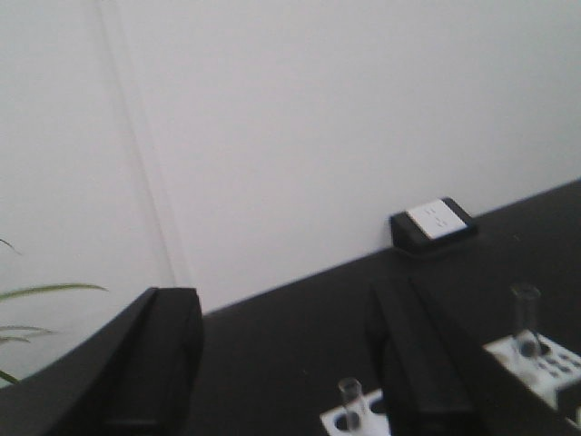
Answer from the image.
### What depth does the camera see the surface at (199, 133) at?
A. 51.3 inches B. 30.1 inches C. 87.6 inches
B

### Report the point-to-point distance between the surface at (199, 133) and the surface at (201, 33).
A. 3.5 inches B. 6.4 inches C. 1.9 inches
B

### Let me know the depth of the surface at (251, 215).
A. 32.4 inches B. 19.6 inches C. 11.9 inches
A

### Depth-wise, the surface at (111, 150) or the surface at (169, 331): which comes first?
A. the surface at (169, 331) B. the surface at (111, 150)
A

